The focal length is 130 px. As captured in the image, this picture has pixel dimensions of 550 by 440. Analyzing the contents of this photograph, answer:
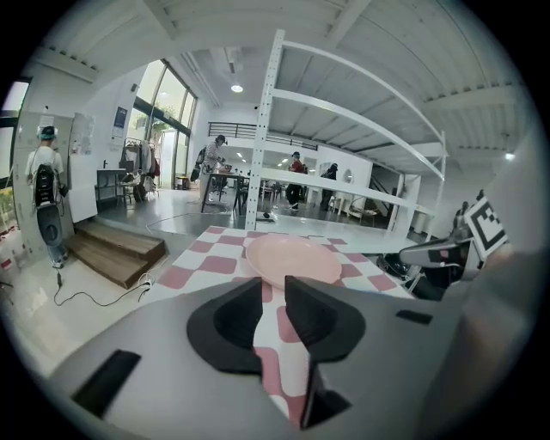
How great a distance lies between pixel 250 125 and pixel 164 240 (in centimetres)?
627.4

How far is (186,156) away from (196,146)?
65.4 cm

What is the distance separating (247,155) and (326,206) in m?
4.388

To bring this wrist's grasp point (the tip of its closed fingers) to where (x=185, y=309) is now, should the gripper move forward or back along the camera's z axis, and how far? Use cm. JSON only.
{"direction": "back", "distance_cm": 6.2}

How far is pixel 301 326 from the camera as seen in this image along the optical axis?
0.076m

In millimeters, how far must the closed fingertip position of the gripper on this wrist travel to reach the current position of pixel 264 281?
179

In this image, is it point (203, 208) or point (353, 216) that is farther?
point (353, 216)

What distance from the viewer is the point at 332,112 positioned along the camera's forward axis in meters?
0.557

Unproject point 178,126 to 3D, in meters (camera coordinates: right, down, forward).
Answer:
(-3.592, -3.386, 3.668)

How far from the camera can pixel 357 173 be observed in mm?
3683

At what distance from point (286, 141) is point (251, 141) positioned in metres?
1.796

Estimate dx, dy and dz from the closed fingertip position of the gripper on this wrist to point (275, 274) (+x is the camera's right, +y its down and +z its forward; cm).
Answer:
(-0.3, 8.6, 18.1)

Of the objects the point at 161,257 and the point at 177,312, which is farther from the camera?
the point at 161,257

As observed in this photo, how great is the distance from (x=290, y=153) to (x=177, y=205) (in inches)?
223.38

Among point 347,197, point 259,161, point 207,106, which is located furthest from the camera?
point 207,106

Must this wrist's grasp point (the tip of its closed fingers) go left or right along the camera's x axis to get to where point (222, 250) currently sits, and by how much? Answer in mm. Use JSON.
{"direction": "left", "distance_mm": 157}

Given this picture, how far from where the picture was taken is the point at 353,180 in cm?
382.5

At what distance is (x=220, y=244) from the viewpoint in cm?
39.0

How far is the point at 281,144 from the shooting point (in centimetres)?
611.4

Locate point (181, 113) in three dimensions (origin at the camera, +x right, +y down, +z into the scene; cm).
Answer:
(-354.0, -399.6, 358.4)

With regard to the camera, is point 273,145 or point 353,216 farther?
point 273,145

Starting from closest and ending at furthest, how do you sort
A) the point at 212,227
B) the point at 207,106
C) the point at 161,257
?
the point at 212,227, the point at 161,257, the point at 207,106

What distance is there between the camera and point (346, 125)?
0.695m

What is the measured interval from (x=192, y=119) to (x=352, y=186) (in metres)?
6.825

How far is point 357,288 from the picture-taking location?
254mm

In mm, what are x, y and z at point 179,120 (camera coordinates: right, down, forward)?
(-3620, -3676, 3653)

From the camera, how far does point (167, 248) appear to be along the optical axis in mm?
1308
